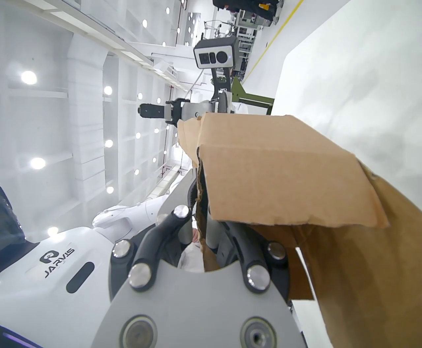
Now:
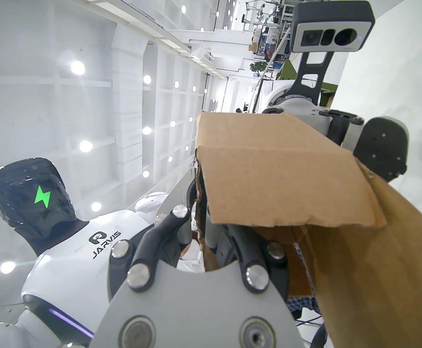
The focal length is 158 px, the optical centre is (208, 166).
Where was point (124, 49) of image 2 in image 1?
[82, 59]
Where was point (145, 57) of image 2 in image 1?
[105, 68]
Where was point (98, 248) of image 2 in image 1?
[50, 267]
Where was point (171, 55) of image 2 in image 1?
[133, 67]
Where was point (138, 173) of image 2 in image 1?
[101, 190]
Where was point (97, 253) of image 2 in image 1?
[49, 272]
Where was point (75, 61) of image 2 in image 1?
[27, 70]
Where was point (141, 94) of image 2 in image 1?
[102, 106]
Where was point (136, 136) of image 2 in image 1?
[97, 150]
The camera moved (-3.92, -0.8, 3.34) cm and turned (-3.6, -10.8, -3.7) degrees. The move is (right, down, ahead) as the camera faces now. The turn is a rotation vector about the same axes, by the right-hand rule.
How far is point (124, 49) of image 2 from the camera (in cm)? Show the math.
In image 1: (82, 59)
Lens distortion: too large to triangulate
Depth ≈ 337.0 cm
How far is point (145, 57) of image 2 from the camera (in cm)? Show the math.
In image 1: (105, 68)
Lens distortion: too large to triangulate
Depth ≈ 401.5 cm
